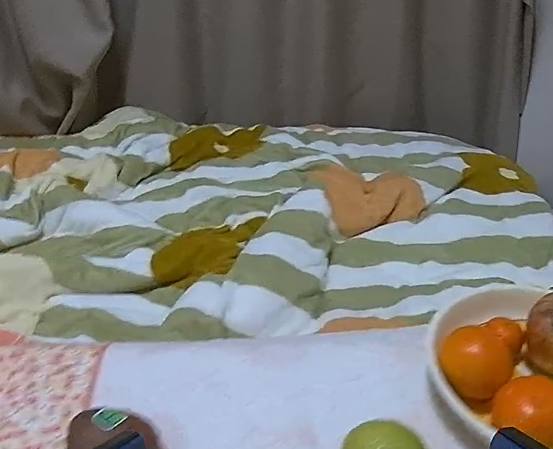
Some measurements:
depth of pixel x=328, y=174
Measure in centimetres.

105 cm.

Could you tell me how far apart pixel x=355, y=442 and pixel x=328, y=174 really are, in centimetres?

77 cm.

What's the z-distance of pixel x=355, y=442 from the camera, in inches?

12 in.

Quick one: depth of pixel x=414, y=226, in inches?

39 in.

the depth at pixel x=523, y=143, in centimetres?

140 cm.

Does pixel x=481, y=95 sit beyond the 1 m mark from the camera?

Yes.

